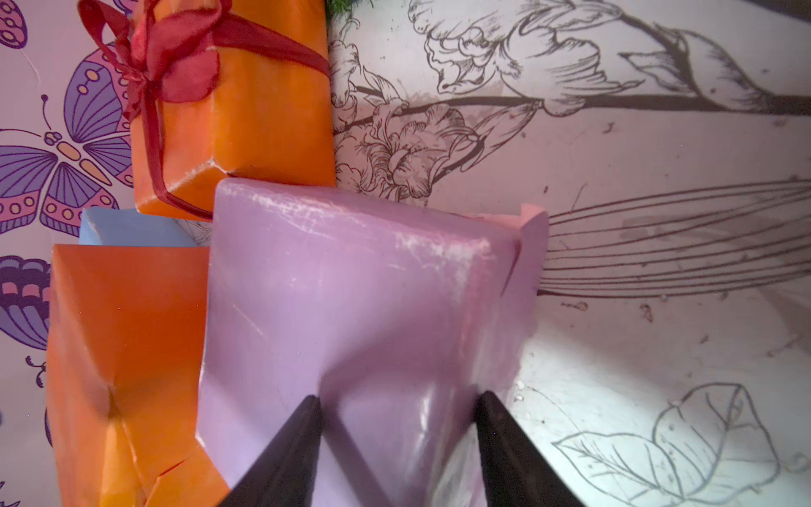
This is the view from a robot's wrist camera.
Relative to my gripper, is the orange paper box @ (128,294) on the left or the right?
That's left.
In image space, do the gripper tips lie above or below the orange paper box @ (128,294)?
In the picture, the gripper tips are below the orange paper box @ (128,294).
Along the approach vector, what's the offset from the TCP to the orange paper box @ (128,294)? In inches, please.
3.6 in more.
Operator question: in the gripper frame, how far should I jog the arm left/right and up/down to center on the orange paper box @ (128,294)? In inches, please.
Move the gripper 7.1 in left and 0.9 in down.
